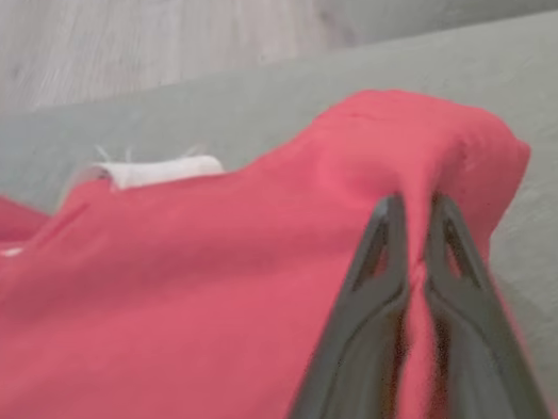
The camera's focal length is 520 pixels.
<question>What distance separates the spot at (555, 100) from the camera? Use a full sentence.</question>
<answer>The range from the camera to the spot at (555, 100) is 20.9 centimetres.</answer>
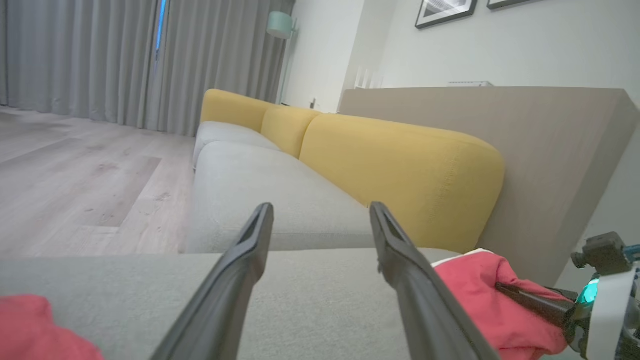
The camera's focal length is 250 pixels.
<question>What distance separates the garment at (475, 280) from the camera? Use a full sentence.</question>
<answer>The range from the camera to the garment at (475, 280) is 31.3 centimetres.</answer>
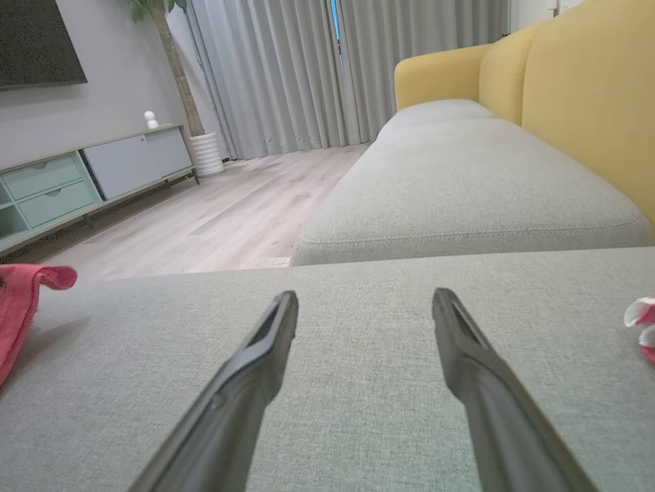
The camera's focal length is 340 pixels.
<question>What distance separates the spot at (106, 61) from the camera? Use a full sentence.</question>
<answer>The range from the camera to the spot at (106, 61) is 270.9 centimetres.</answer>
